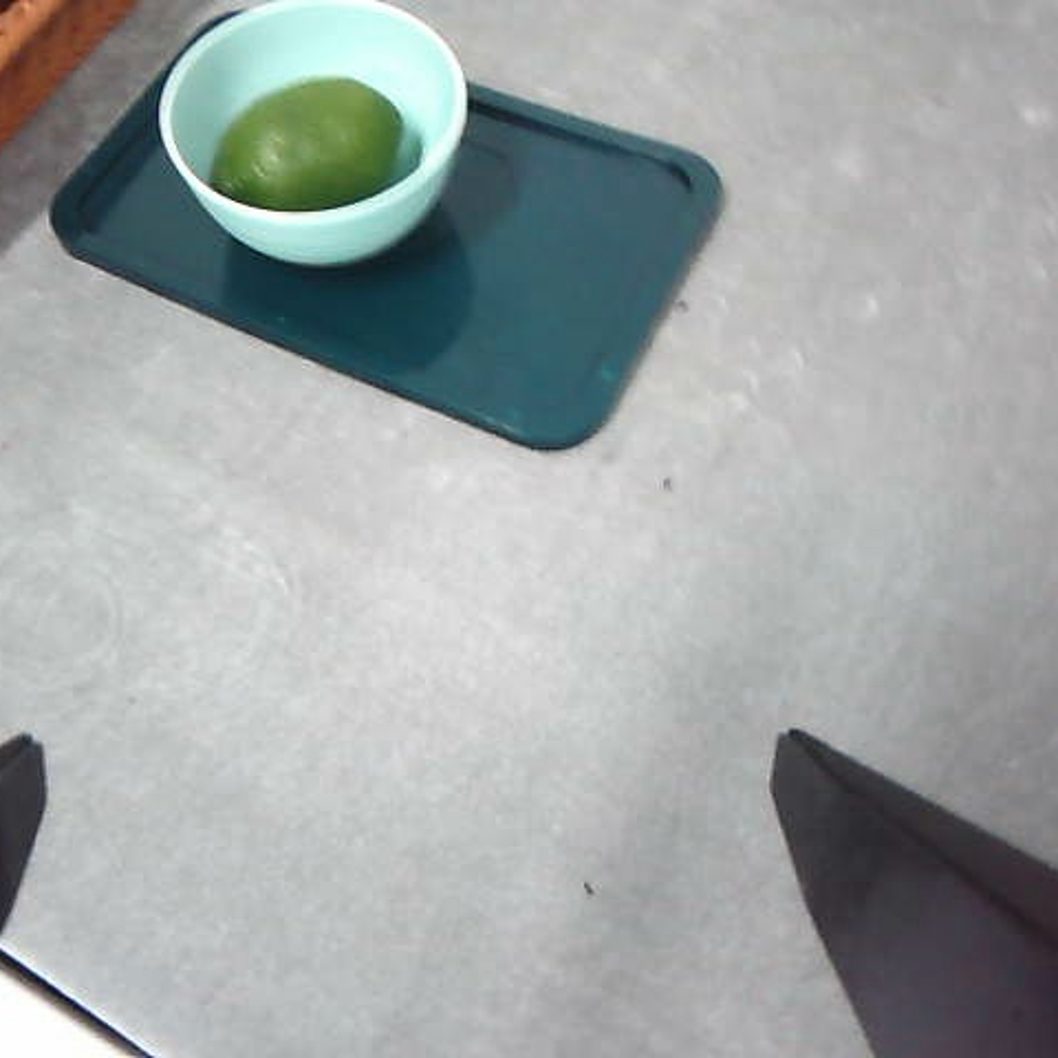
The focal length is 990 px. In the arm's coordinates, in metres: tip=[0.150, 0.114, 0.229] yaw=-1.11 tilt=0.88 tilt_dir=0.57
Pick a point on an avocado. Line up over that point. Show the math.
Avocado: at (311, 142)
Going straight down, the gripper lands at: (492, 951)
Offset right in the image ≈ -0.057 m
Offset up in the image ≈ 0.281 m
Image right, in the arm's axes = (cos(yaw), sin(yaw)) = (cos(-1.11), sin(-1.11)) = (0.445, -0.896)
Image up, in the arm's axes = (-sin(yaw), cos(yaw)) = (0.896, 0.445)
Move = offset right × image right + offset up × image up = -0.057 × (0.445, -0.896) + 0.281 × (0.896, 0.445) = (0.226, 0.176) m
New position = tip + move = (0.150, 0.114) + (0.226, 0.176) = (0.376, 0.290) m
Length of the move = √(0.226² + 0.176²) = 0.286 m
Lined up before the move (within 0.02 m)? 0.286 ≥ 0.02, so no
